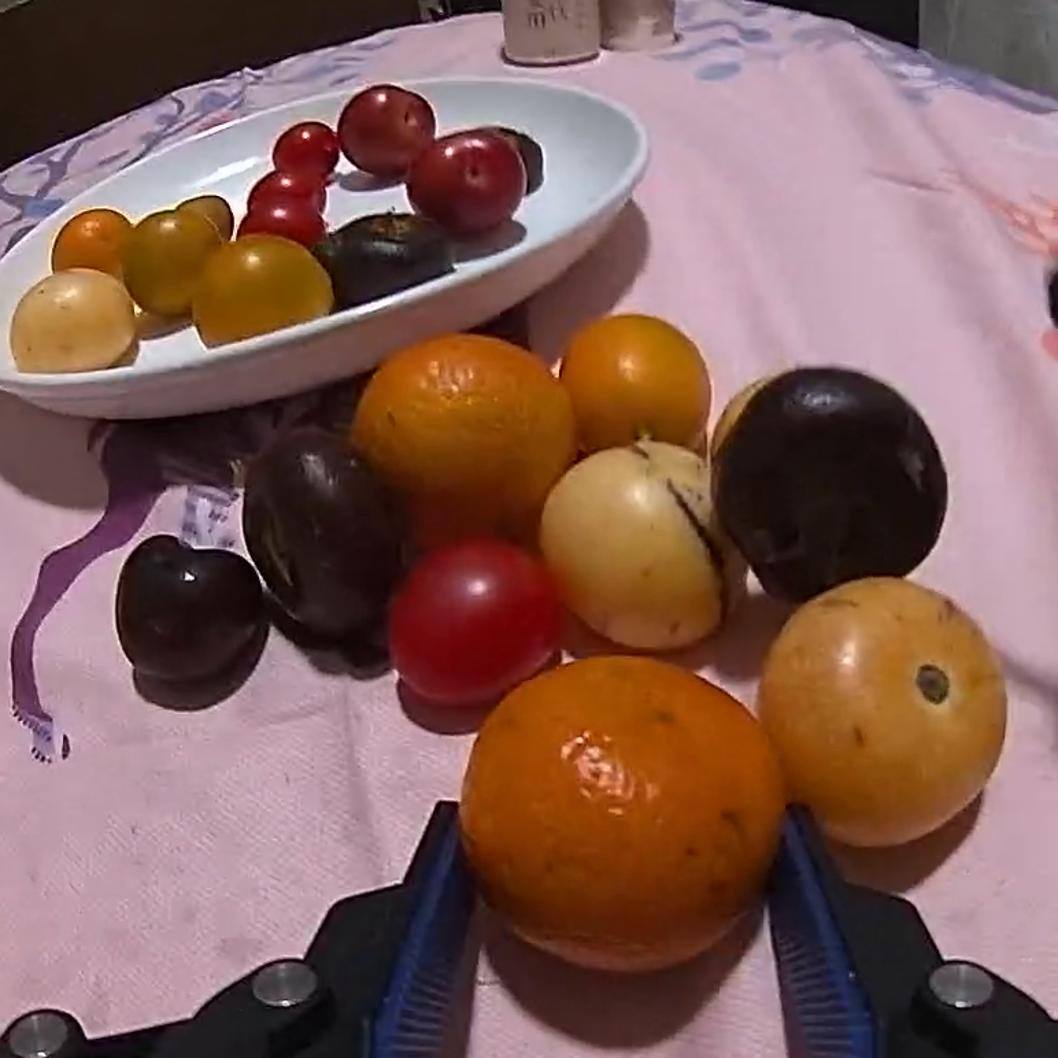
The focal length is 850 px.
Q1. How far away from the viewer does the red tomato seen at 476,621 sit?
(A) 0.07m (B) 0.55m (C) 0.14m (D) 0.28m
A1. C

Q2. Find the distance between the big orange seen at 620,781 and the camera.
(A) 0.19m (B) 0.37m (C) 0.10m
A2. C

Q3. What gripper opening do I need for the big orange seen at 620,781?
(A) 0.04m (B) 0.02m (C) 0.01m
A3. A

